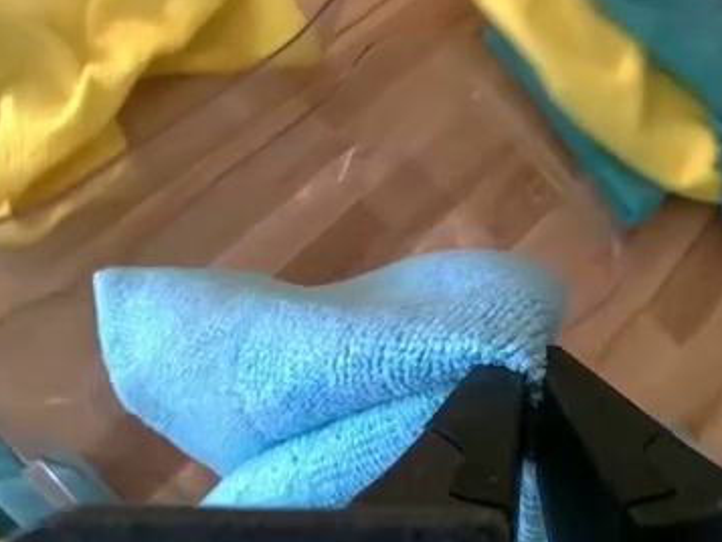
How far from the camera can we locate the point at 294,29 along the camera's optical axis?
377mm

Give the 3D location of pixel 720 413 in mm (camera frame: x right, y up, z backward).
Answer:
(242, -97, -408)

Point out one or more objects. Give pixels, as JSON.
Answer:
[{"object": "teal towel", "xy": [326, 352]}]

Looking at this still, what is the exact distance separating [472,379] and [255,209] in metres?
0.322

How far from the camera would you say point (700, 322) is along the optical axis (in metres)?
0.420

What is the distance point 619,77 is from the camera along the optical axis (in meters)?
0.397

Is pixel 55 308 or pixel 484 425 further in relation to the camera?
pixel 55 308

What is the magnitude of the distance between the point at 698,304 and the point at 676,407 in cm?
7.4

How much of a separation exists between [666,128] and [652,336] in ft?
0.455

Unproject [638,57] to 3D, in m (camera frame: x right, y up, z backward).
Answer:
(0.181, 0.141, -0.405)

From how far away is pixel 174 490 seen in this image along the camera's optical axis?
1.192ft

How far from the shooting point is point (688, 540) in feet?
0.142

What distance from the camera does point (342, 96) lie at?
41.8 centimetres

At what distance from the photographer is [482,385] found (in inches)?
3.38

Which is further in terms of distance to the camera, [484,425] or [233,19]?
[233,19]

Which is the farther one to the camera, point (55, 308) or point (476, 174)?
point (476, 174)

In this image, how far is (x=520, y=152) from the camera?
1.400 ft
